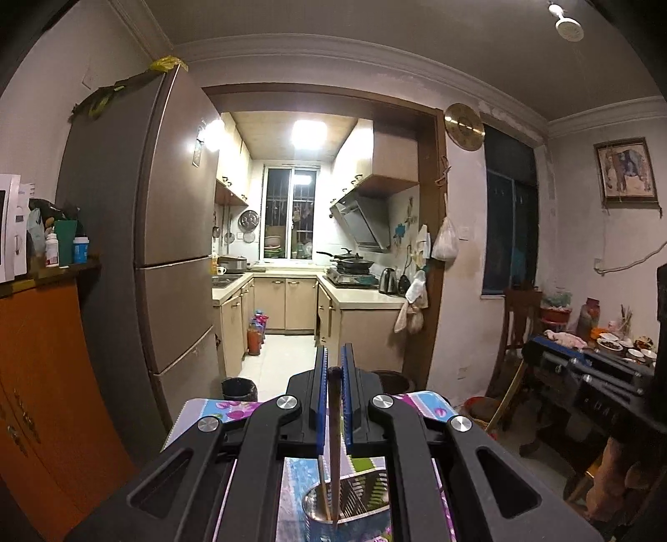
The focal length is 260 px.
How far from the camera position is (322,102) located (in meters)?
1.311

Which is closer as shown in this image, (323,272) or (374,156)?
(374,156)

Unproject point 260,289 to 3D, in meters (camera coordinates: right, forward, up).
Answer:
(-0.880, 3.065, -0.060)

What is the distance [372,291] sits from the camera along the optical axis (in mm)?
2171

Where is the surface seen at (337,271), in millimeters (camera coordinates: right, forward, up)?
(51, 2510, 123)

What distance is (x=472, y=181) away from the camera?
1.437m

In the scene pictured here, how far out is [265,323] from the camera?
2.913 metres

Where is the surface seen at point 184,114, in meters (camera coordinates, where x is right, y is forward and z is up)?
(-0.529, 0.656, 0.606)

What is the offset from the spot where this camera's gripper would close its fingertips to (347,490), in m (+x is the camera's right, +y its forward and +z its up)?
(0.023, 0.164, -0.276)

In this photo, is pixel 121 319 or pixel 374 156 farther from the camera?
pixel 374 156

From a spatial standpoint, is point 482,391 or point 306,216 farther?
point 306,216

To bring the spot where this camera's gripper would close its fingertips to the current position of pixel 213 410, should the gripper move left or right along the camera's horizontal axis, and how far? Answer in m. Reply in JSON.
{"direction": "left", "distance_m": 0.327}

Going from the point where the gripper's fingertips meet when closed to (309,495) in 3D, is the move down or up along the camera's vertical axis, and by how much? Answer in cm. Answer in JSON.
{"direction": "down", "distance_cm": 25.3}

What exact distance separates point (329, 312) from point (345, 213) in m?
1.219

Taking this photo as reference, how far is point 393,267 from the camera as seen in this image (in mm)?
2218

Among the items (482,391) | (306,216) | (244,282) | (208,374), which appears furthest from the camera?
(306,216)

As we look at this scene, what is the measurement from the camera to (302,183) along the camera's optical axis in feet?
11.452

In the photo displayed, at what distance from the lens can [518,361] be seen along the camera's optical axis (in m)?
1.619

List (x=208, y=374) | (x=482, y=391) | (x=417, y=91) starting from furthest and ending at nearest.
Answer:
(x=482, y=391) → (x=417, y=91) → (x=208, y=374)

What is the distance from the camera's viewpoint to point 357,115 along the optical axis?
1.464 metres

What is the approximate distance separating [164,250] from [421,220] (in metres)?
1.525

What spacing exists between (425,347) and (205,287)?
1391 millimetres

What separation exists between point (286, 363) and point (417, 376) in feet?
4.395

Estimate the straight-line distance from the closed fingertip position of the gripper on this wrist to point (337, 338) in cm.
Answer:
173.2

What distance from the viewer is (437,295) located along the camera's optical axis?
59.59 inches

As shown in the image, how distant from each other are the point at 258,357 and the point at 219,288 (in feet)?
3.008

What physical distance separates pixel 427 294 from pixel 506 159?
1.361 meters
